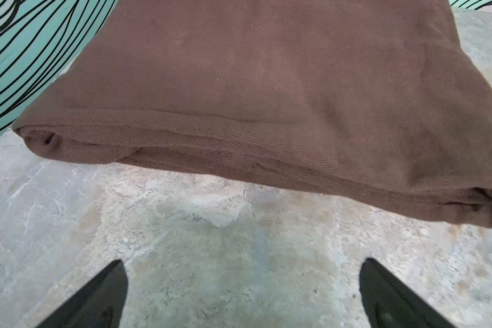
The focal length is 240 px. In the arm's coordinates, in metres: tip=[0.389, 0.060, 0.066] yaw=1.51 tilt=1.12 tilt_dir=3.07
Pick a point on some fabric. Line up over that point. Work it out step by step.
Fabric: pixel (287, 78)
Going straight down, the gripper lands at: (238, 289)
Error right in the image: about 0.041 m
Error up in the image: about 0.140 m
Image right, in the arm's axes = (cos(yaw), sin(yaw)) = (cos(1.51), sin(1.51)) = (0.061, 0.998)
Image up, in the arm's axes = (-sin(yaw), cos(yaw)) = (-0.998, 0.061)
Move = error right * image right + error up * image up = 0.041 * (0.061, 0.998) + 0.140 * (-0.998, 0.061) = (-0.137, 0.049) m
Goal = tip + move = (0.389, 0.060) + (-0.137, 0.049) = (0.252, 0.109) m
Distance to move = sqrt((-0.137)^2 + 0.049^2) = 0.145 m
Lined up to begin with (within 0.02 m)? 0.145 >= 0.02, so no
